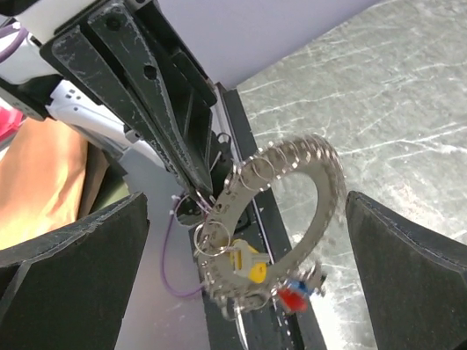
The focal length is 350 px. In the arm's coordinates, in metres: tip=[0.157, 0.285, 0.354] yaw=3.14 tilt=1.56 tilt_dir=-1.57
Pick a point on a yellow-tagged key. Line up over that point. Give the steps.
Yellow-tagged key: at (248, 263)
Spot straight below the gripper: (391, 344)
Error right in the picture ≈ -0.055 m
Error up in the picture ≈ 0.019 m
Picture right, in the arm's axes = (cos(yaw), sin(yaw)) = (cos(3.14), sin(3.14)) = (-1.000, 0.002)
Picture up, in the arm's axes = (-sin(yaw), cos(yaw)) = (-0.002, -1.000)
Move = error right × picture right + error up × picture up = -0.055 × (-1.000, 0.002) + 0.019 × (-0.002, -1.000) = (0.055, -0.019) m
Target = tip + move = (0.157, 0.285) + (0.055, -0.019) = (0.212, 0.266) m
Distance to move = √(0.055² + (-0.019)²) = 0.058 m
Lined up before moving (within 0.02 m)? 0.058 ≥ 0.02, so no
